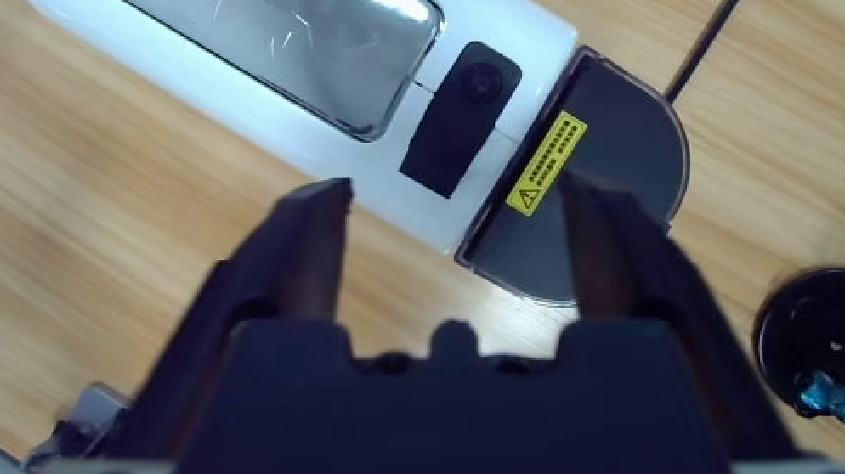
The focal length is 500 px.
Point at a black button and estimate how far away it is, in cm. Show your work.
Location: (466, 109)
Opposite edges: (423, 184), (496, 53)
Span in pixels = √((496 - 423)² + (184 - 53)²) = 150 px
Physical span ≈ 4.7 cm
Distance from the camera = focal length × physical span / span in pixels = 500 × 4.7 / 150 = 15.7 cm
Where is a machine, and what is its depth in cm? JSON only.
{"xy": [238, 0], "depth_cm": 16.1}
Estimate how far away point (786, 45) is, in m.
0.358
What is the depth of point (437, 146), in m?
0.162
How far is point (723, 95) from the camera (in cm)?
36.4
